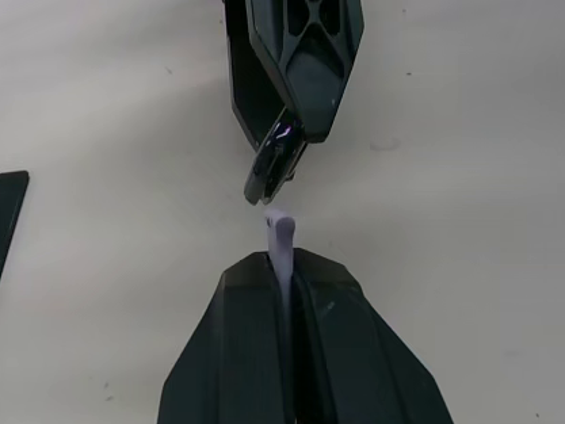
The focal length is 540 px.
Operator: Which has more distance from the camera: the surface at (416, 365) or the strap at (278, 236)?
Robot: strap at (278, 236)
Operator: Which object, the surface at (390, 156) or the surface at (297, 54), has more distance to the camera?
Robot: surface at (390, 156)
Operator: Judging by depth only, is the surface at (34, 239) nearer to the viewer than the surface at (430, 419)?
Robot: no
Operator: What's the depth of the surface at (396, 362) in this frame? (in millimetres) Number only.
Robot: 69
Operator: What distance separates the surface at (191, 403) from the camera? (in millimetres) Number only.
Robot: 63
Operator: I'm wondering how far the surface at (34, 239) is from the surface at (396, 362). (in millimetres) Number only.
Robot: 225
Operator: Based on this photo, what's the distance between the surface at (297, 54) and the strap at (278, 236)? (in millimetres) Number only.
Robot: 55
